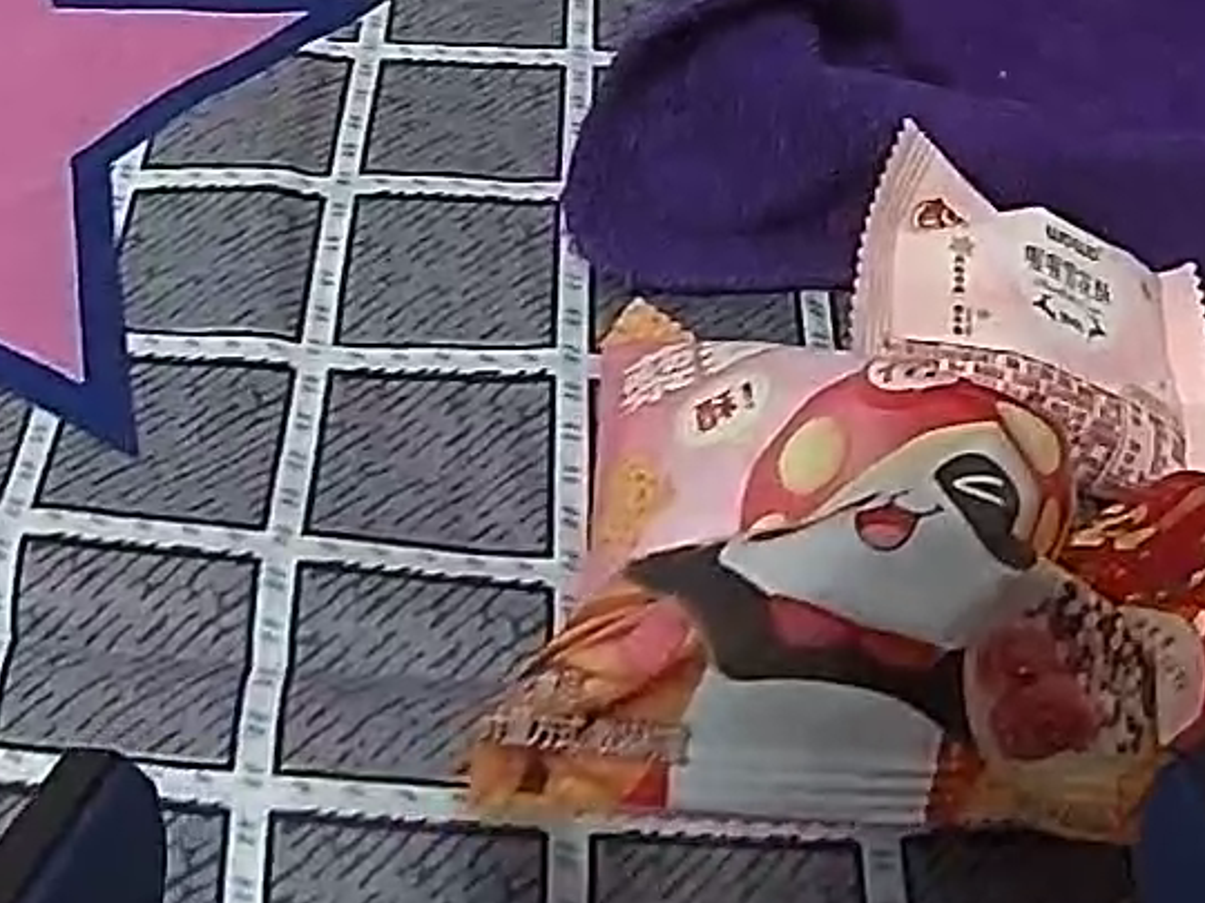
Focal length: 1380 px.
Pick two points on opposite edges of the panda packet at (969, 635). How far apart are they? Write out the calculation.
Actual span: about 5.0 cm
Endpoints: (933, 824), (1016, 397)
Span in the image = sqrt((1016 - 933)^2 + (824 - 397)^2) = 435 px
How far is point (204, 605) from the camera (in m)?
0.189
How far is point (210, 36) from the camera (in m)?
0.267
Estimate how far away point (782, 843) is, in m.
0.178
